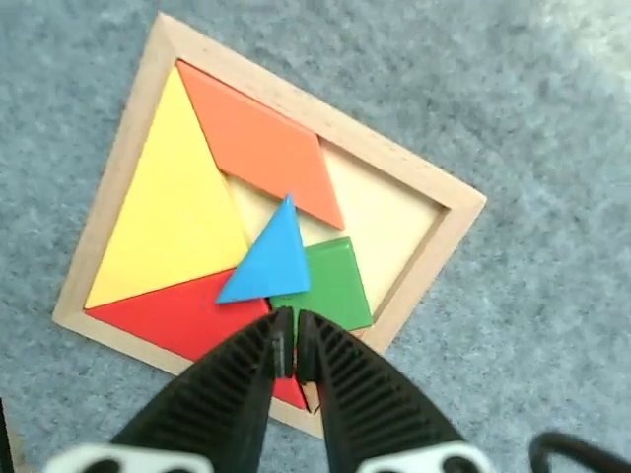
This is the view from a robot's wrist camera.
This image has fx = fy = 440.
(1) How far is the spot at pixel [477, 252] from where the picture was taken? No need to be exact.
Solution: 7 inches.
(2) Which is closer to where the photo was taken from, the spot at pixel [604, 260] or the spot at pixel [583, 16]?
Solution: The spot at pixel [583, 16].
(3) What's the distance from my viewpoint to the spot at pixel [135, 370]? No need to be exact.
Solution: 8 inches.
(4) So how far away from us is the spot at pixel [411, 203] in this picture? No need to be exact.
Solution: 6 inches.
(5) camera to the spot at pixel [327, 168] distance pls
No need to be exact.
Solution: 6 inches.
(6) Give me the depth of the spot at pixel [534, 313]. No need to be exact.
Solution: 7 inches.
